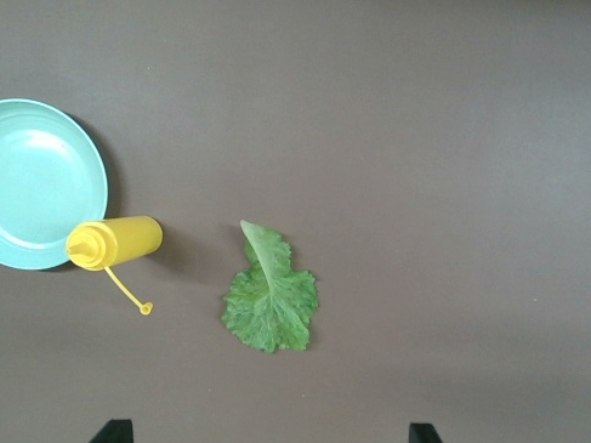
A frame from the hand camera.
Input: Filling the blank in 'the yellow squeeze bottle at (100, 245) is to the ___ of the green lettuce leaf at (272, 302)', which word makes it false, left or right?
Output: Right.
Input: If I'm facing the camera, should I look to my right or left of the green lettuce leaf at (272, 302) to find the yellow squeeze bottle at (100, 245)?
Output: Right.
